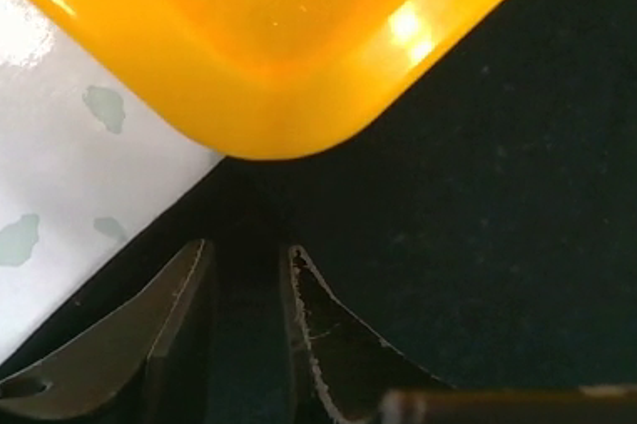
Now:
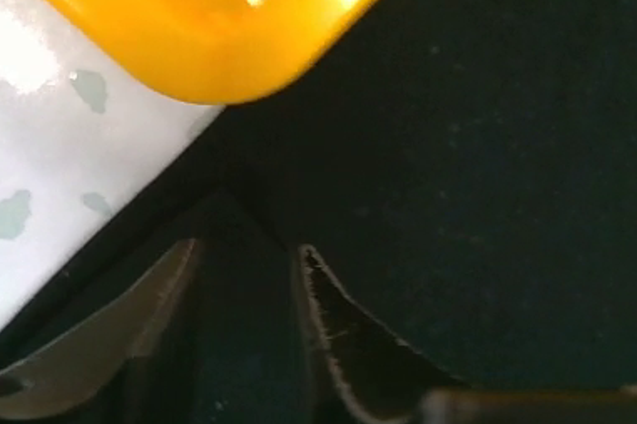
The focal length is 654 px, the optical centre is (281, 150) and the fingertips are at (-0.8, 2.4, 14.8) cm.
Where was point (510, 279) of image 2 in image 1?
[550, 309]
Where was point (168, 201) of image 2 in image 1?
[186, 227]
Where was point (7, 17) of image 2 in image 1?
[11, 26]
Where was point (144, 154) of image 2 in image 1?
[164, 177]
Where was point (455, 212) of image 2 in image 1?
[497, 241]
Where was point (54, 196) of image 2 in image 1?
[64, 220]
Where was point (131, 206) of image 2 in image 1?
[148, 231]
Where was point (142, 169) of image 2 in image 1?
[162, 192]
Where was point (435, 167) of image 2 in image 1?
[477, 194]
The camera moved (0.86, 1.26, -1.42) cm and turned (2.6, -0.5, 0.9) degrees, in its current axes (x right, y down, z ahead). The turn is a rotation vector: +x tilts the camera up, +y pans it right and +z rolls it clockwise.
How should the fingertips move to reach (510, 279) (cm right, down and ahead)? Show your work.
Match in image 1: (550, 309)
Lens distortion: small
Corrected for the turn = (550, 309) rotated by (-2.6, 0.5, -0.9) degrees = (563, 337)
Disparity in y = 337 - 279 = 58 px
Pixels from centre = 337 - 150 = 187 px
Depth = (focal length · move down - pixels from centre · move ahead) / disparity = (654 · 1.26 - 187 · (-1.42)) / 58 = (824.04 - (-265.54)) / 58 = 1089.58 / 58 = 18.8 cm
Right of the camera = (x - centre x) · depth / focal length = (510 - 281) · 18.8 / 654 = 6.6 cm
Down from the camera = (y - centre y) · depth / focal length = (279 - 150) · 18.8 / 654 = 3.7 cm
From the fingertips = (right, down, depth) - fingertips = (6.6, 3.7, 18.8) - (-0.8, 2.4, 14.8) = (7.4, 1.3, 4.0) cm
Between the fingers? no
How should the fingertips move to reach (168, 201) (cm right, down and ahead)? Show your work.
Match in image 1: (186, 227)
Lens distortion: small
Corrected for the turn = (186, 227) rotated by (-2.6, 0.5, -0.9) degrees = (193, 259)
Disparity in y = 259 - 201 = 58 px
Pixels from centre = 259 - 150 = 109 px
Depth = (focal length · move down - pixels from centre · move ahead) / disparity = (654 · 1.26 - 109 · (-1.42)) / 58 = (824.04 - (-154.78)) / 58 = 978.82 / 58 = 16.9 cm
Right of the camera = (x - centre x) · depth / focal length = (168 - 281) · 16.9 / 654 = -2.9 cm
Down from the camera = (y - centre y) · depth / focal length = (201 - 150) · 16.9 / 654 = 1.3 cm
From the fingertips = (right, down, depth) - fingertips = (-2.9, 1.3, 16.9) - (-0.8, 2.4, 14.8) = (-2.1, -1.1, 2.1) cm
Between the fingers? no
